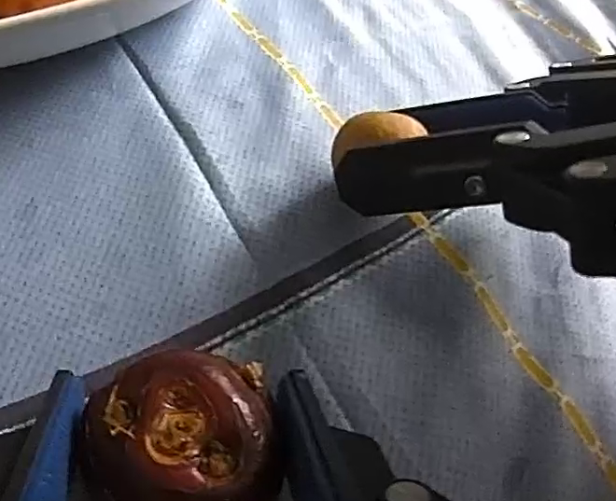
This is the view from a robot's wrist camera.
- farther one between the spot at pixel <563, 222> and the spot at pixel <49, 223>: the spot at pixel <49, 223>
- the spot at pixel <78, 311> distance from viewpoint: 134 millimeters
- camera range gap the spot at pixel <522, 284> over the spot at pixel <46, 426>: 78 millimeters
- camera depth of the spot at pixel <433, 232>: 172 millimeters
- camera depth of the spot at pixel <33, 490>: 74 millimeters
